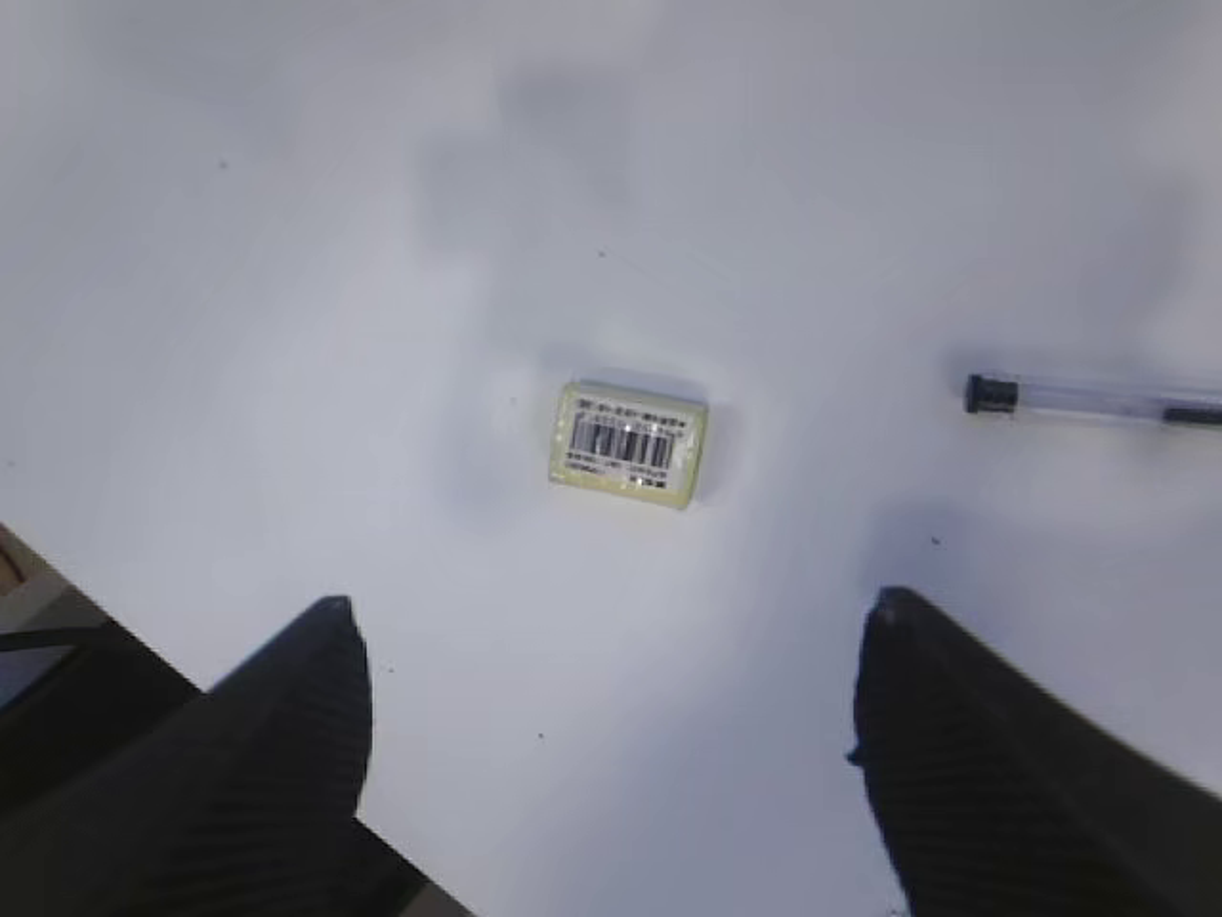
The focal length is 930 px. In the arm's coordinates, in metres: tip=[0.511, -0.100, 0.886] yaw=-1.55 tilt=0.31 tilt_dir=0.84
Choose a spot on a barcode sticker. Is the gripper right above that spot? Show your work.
Barcode sticker: pixel (631, 444)
Going straight down, the gripper lands at: (684, 461)
Offset right in the image ≈ -0.012 m
Offset up in the image ≈ 0.003 m
Image right, in the arm's axes = (cos(yaw), sin(yaw)) = (cos(-1.55), sin(-1.55)) = (0.021, -1.000)
Image up, in the arm's axes = (-sin(yaw), cos(yaw)) = (1.000, 0.021)
Move = offset right * image right + offset up * image up = -0.012 * (0.021, -1.000) + 0.003 * (1.000, 0.021) = (0.003, 0.012) m
Target = tip + move = (0.511, -0.100) + (0.003, 0.012) = (0.514, -0.088) m
Length of the move = sqrt(0.003^2 + 0.012^2) = 0.012 m
Lined up (within 0.02 m)? 0.012 < 0.02, so yes
